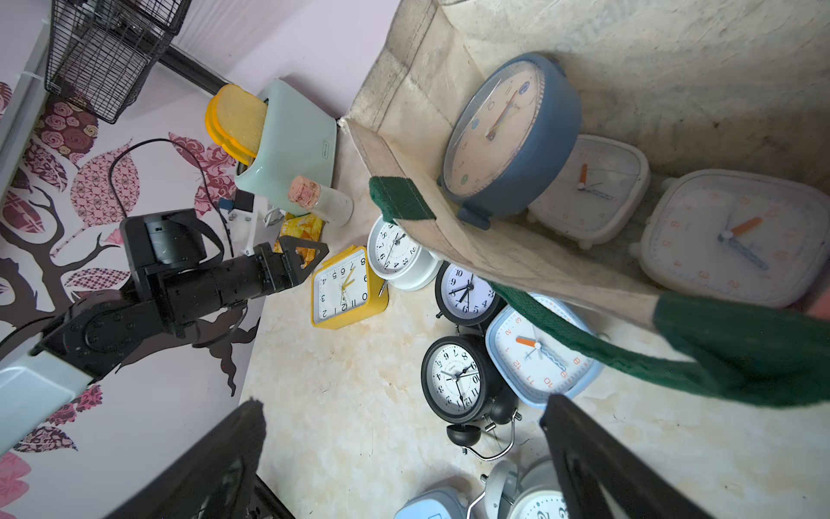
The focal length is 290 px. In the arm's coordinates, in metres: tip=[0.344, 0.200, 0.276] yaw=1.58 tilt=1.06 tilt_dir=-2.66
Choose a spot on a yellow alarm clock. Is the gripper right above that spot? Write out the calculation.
Yellow alarm clock: pixel (347, 298)
Spot straight below the gripper: (575, 402)
Gap right in the picture ≈ -0.306 m
Gap up in the picture ≈ 0.140 m
Picture right, in the arm's axes = (cos(yaw), sin(yaw)) = (cos(1.58), sin(1.58)) = (-0.009, 1.000)
Picture up, in the arm's axes = (-sin(yaw), cos(yaw)) = (-1.000, -0.009)
Move = gap right × picture right + gap up × picture up = -0.306 × (-0.009, 1.000) + 0.140 × (-1.000, -0.009) = (-0.137, -0.307) m
New position = tip + move = (0.344, 0.200) + (-0.137, -0.307) = (0.207, -0.107) m
Length of the move = √((-0.137)² + (-0.307)²) = 0.336 m
Lined up (within 0.02 m)? 0.336 ≥ 0.02, so no
